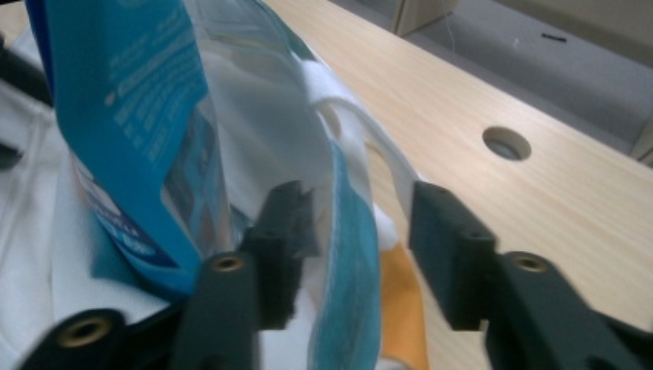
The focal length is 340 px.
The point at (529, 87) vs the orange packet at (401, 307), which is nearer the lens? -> The orange packet at (401, 307), I think.
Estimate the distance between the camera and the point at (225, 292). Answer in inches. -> About 2.4 inches from the camera.
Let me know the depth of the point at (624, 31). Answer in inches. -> 47.0 inches.
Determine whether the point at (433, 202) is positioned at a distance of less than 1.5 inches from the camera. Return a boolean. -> False
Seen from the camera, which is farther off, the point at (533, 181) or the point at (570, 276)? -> Looks like the point at (533, 181).
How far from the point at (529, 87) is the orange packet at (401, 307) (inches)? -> Straight line: 72.0 inches.
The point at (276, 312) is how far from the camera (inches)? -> Maybe 3.0 inches.
